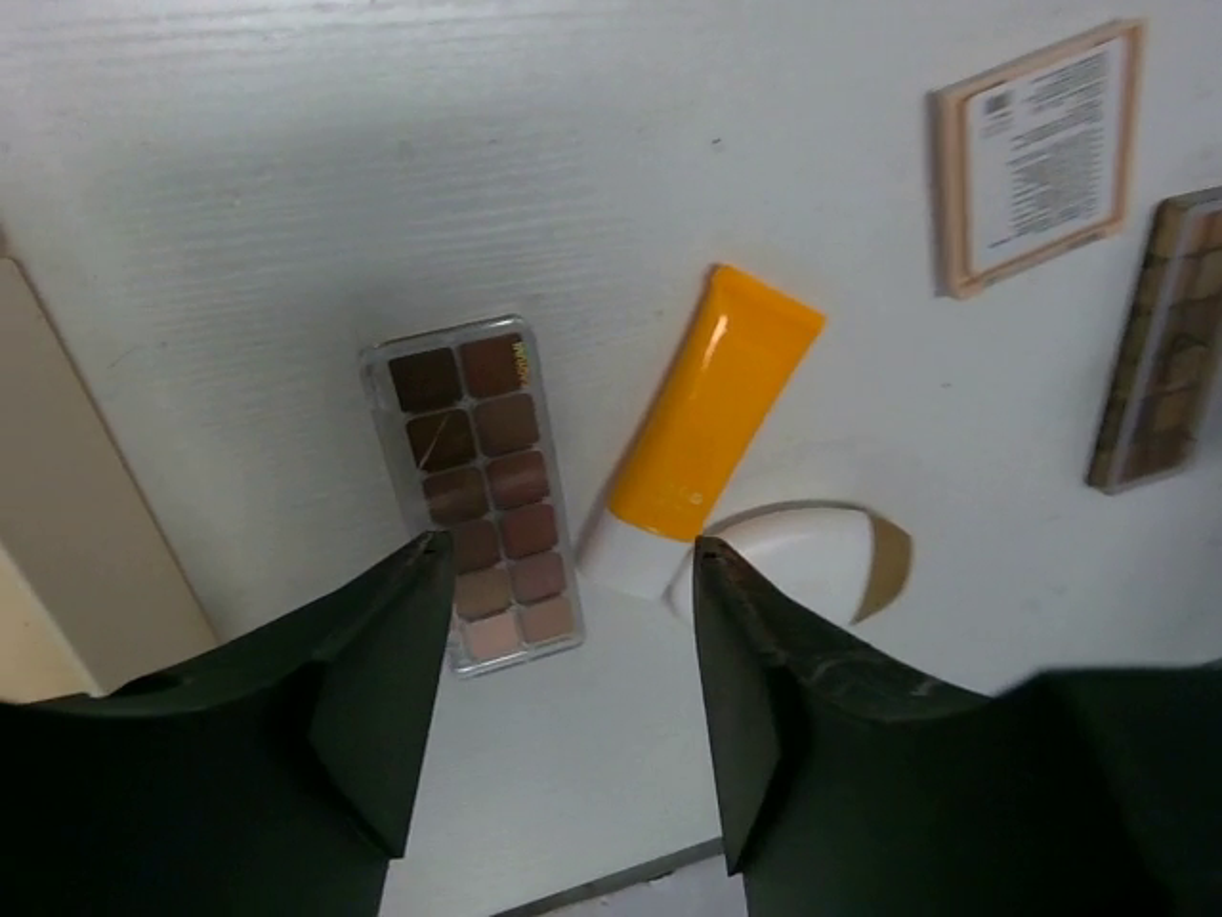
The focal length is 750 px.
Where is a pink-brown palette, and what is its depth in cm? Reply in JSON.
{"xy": [474, 493], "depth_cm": 24.7}
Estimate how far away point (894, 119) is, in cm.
23.1
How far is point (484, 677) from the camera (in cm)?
29.3
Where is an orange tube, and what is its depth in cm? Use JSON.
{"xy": [711, 421], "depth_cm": 24.7}
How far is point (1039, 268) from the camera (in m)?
0.276
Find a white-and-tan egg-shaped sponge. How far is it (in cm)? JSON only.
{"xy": [802, 558], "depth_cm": 28.4}
